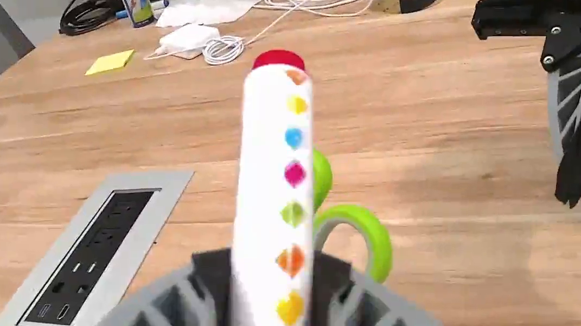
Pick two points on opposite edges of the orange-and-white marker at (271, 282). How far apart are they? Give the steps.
Real size: about 1.6 cm
Edges: (231, 281), (310, 283)
Size in the image = sqrt((310 - 231)^2 + (283 - 281)^2) = 79 px
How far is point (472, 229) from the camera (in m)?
0.41
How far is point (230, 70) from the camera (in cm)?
80.3
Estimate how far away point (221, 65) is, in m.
0.83
